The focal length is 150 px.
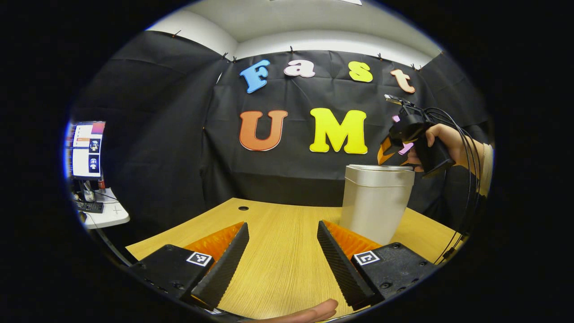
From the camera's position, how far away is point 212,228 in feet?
1.335

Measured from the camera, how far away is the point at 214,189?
82.7cm

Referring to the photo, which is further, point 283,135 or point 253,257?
point 283,135

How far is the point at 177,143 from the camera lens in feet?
2.122

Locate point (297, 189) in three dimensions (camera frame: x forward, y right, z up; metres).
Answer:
(0.760, 0.069, -0.151)

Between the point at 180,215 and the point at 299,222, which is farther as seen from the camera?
the point at 180,215

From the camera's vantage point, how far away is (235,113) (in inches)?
31.91

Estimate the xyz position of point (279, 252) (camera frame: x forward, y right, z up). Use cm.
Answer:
(32.4, -1.7, -27.0)

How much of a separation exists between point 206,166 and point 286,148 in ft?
1.719

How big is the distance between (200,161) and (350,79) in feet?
3.914

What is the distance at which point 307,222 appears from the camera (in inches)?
20.73

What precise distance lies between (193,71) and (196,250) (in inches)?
43.48

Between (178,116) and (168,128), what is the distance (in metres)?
0.103

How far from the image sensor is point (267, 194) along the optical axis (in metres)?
0.786

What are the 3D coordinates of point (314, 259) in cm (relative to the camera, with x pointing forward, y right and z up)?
(29.2, 7.6, -27.7)

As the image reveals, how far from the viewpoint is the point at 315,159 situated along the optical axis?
773 mm

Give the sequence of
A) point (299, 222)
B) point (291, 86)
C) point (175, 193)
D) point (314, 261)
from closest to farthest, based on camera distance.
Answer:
point (314, 261) → point (299, 222) → point (175, 193) → point (291, 86)

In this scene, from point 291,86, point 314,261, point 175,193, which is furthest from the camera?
point 291,86

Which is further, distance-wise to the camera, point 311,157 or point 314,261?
point 311,157

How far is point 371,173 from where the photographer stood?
0.958 feet

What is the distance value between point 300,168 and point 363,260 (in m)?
0.718

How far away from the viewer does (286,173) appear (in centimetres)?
77.8

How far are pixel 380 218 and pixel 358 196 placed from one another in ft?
0.328
